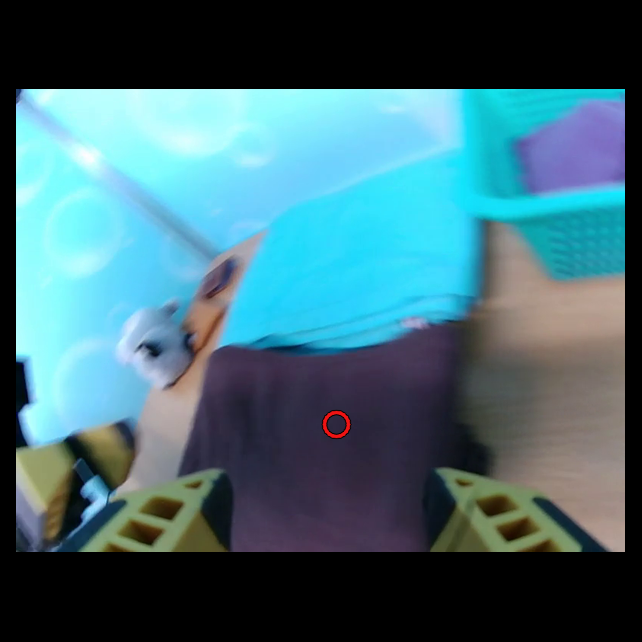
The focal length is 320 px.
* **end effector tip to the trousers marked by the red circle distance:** 13.8cm
